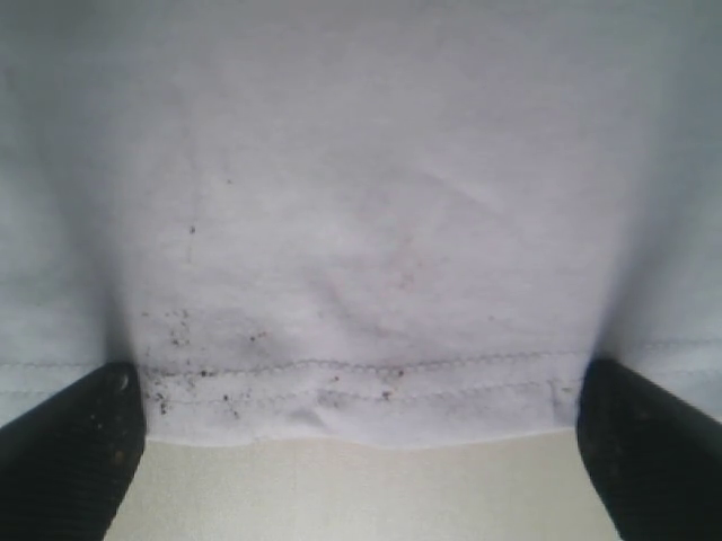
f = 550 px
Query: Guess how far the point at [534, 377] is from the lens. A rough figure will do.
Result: Approx. 12 cm.
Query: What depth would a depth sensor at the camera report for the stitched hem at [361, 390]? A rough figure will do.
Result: Approx. 12 cm.
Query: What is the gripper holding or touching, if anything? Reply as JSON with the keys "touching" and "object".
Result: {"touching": true, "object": "white fabric"}
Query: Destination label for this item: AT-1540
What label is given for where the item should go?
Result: The item should go to AT-1540.
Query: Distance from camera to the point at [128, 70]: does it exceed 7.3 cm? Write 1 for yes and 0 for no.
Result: 1
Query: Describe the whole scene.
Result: A piece of pale fabric fills most of the view, with two rows of stitching along its lower edge and small dark specks scattered mostly at the lower left. Black gripper fingers reach in from the lower left and lower right corners. A plain beige surface shows below the fabric.
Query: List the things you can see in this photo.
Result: A white cloth with a stitched edge and dark specks, two black gripper fingers, and a plain pale surface.
